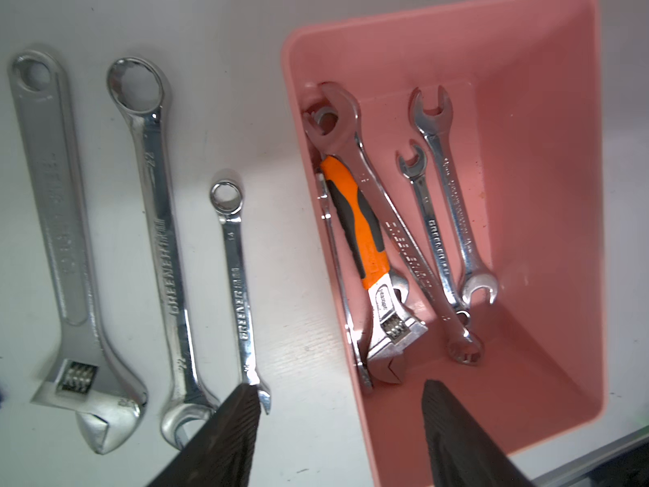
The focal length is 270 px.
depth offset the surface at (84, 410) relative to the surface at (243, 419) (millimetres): 119
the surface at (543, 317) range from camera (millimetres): 186
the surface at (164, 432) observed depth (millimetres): 221
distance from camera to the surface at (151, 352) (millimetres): 212
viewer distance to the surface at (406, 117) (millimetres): 202
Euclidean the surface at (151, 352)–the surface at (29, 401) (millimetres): 85
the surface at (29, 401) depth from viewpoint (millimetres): 208
